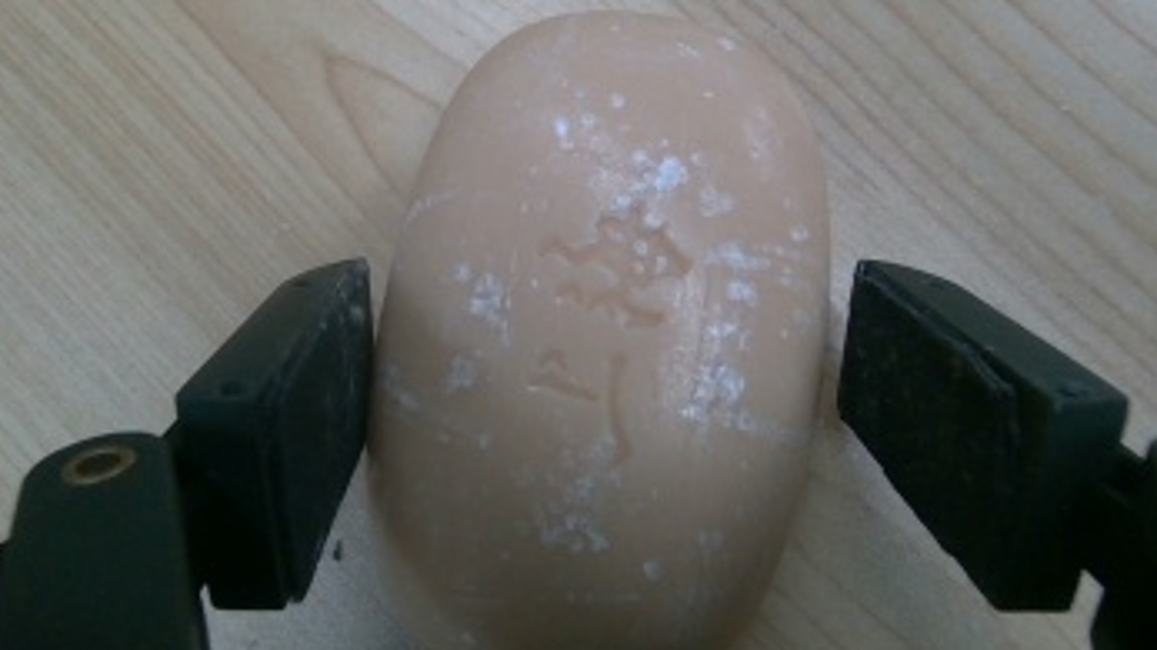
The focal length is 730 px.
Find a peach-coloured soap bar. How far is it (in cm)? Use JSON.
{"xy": [598, 341], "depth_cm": 7.3}
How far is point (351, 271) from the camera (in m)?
0.088
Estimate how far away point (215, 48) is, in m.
0.122
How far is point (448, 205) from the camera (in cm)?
7.9
